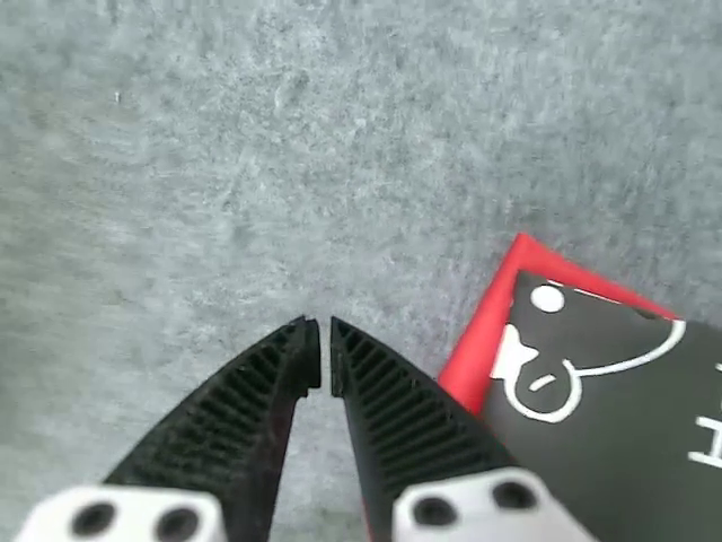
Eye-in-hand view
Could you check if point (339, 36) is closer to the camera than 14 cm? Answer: no
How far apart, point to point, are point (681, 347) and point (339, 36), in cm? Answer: 17.7 cm
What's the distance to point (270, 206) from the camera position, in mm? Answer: 215 mm
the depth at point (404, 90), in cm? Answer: 21.1 cm
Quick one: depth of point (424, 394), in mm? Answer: 104 mm
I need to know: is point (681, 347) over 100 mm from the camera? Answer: yes
